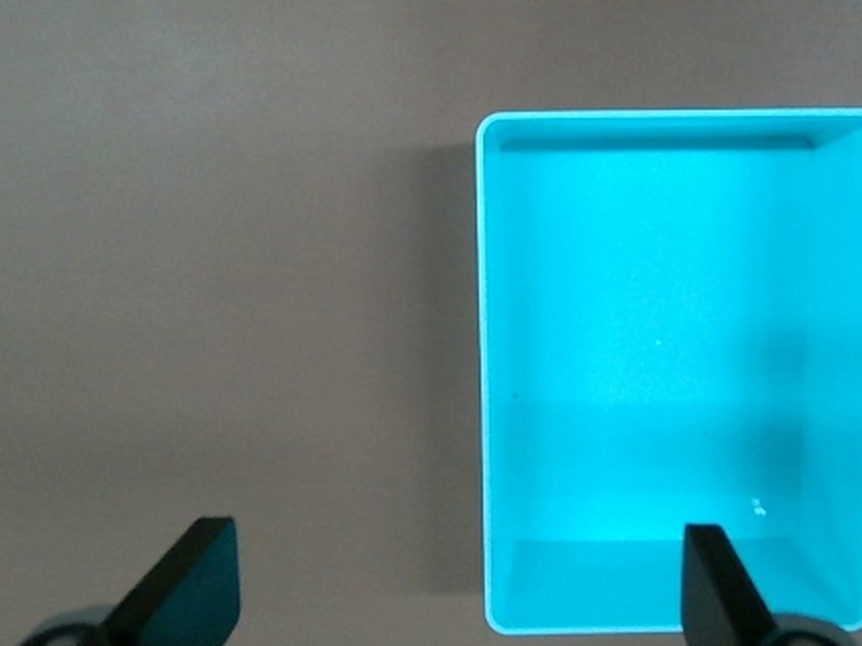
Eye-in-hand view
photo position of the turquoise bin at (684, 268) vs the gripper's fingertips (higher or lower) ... higher
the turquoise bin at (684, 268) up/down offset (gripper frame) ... 1.2cm up
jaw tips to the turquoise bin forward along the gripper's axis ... 38.0cm
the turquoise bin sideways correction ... 13.3cm right
